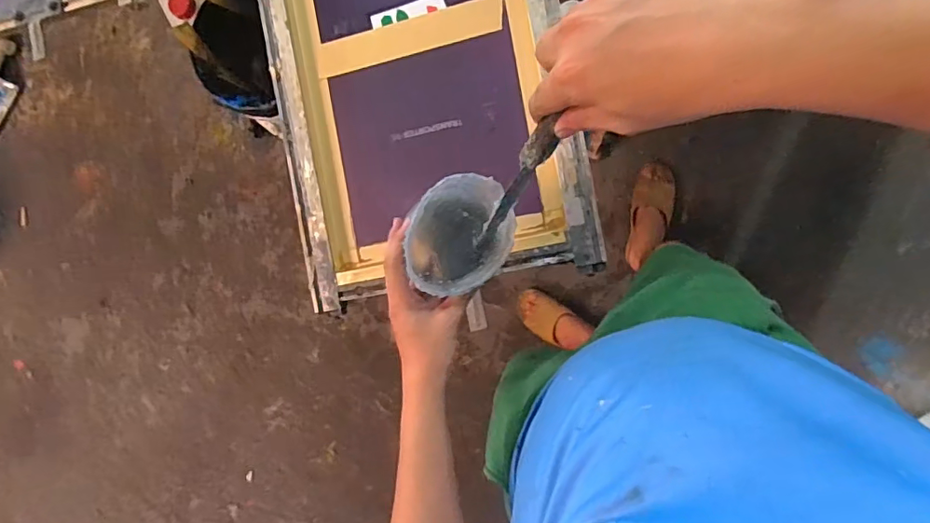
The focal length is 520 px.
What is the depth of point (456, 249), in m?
0.50
